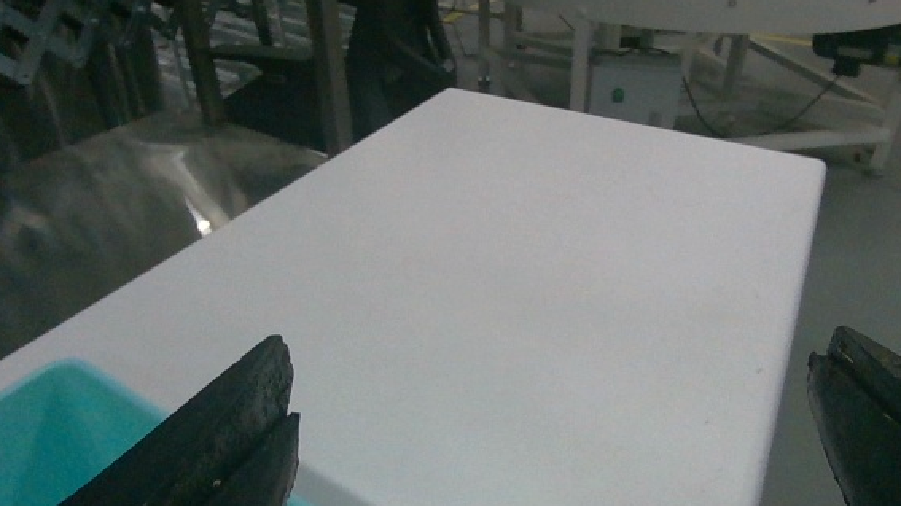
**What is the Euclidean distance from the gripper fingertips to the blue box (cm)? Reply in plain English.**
About 31.1 centimeters.

